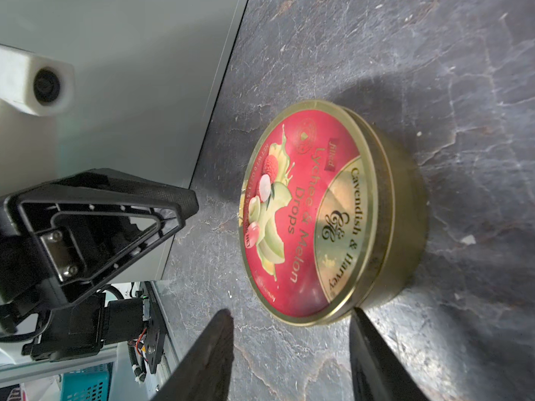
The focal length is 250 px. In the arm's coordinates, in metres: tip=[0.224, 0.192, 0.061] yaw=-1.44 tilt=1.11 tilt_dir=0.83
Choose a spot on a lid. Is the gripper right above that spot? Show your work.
Lid: pixel (308, 205)
Going straight down, the gripper lands at: (309, 322)
Offset right in the image ≈ 0.002 m
Offset up in the image ≈ 0.044 m
Image right, in the arm's axes = (cos(yaw), sin(yaw)) = (cos(-1.44), sin(-1.44)) = (0.130, -0.991)
Image up, in the arm's axes = (-sin(yaw), cos(yaw)) = (0.991, 0.130)
Move = offset right × image right + offset up × image up = 0.002 × (0.130, -0.991) + 0.044 × (0.991, 0.130) = (0.044, 0.004) m
Target = tip + move = (0.224, 0.192) + (0.044, 0.004) = (0.268, 0.196) m
Length of the move = √(0.044² + 0.004²) = 0.044 m
Lined up (within 0.02 m)? 0.044 ≥ 0.02, so no
